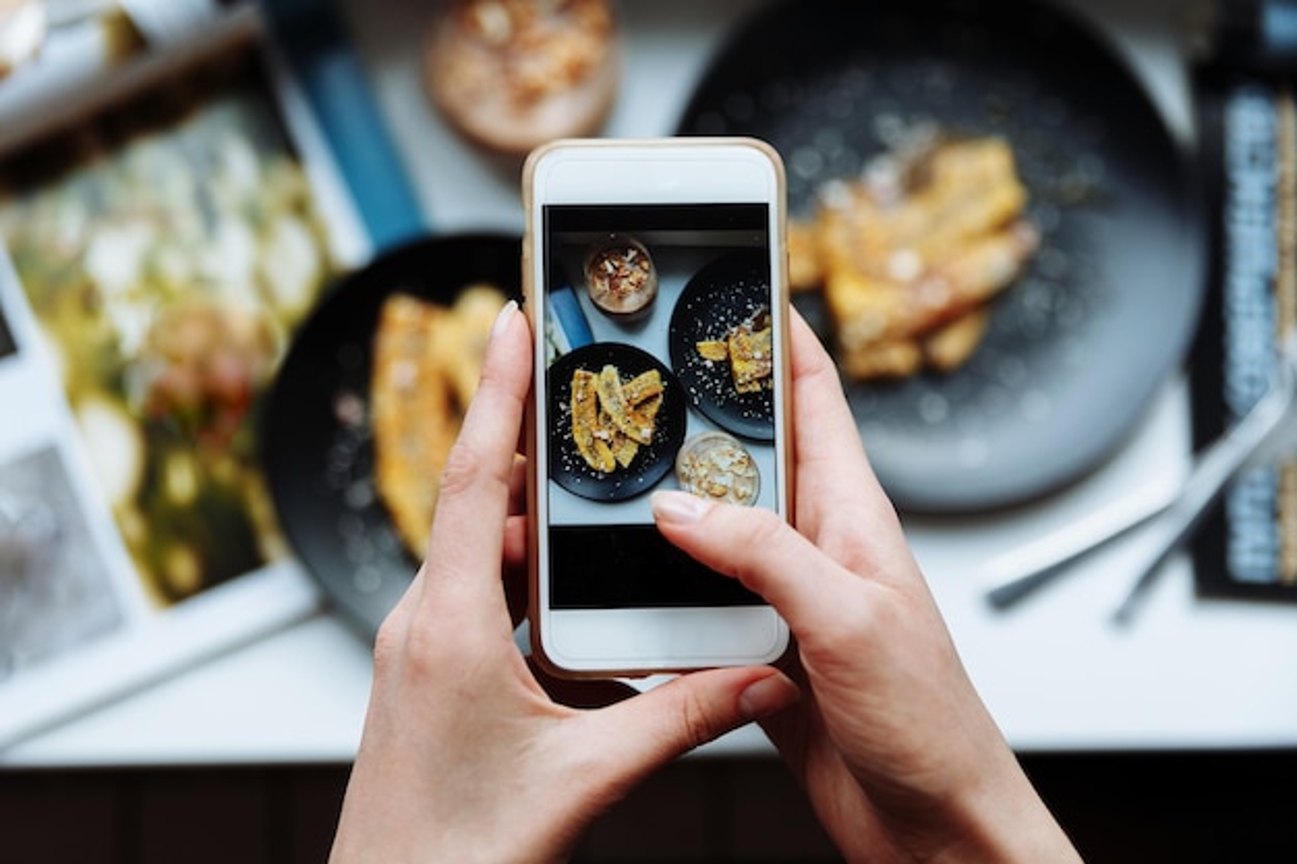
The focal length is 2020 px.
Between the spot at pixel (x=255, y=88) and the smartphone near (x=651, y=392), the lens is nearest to the smartphone near (x=651, y=392).
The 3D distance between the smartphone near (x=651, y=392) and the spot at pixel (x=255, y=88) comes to 271 millimeters.
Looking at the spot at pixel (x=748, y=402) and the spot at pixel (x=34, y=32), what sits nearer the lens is the spot at pixel (x=748, y=402).
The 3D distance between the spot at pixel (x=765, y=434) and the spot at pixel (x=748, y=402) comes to 11 millimeters.
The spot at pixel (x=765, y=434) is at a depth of 614 millimeters.
